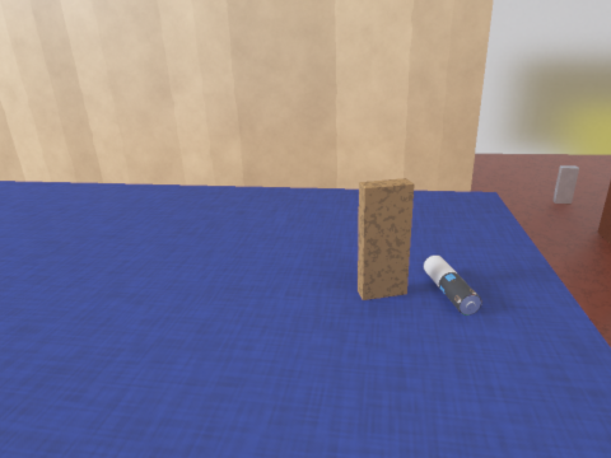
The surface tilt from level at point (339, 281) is 0°.
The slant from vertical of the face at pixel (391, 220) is 0°.
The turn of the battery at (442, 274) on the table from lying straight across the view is 82°.
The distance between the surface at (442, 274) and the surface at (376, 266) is 5.7 centimetres.
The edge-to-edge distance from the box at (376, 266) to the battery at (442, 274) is 2.5 centimetres.
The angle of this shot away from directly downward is 67°.
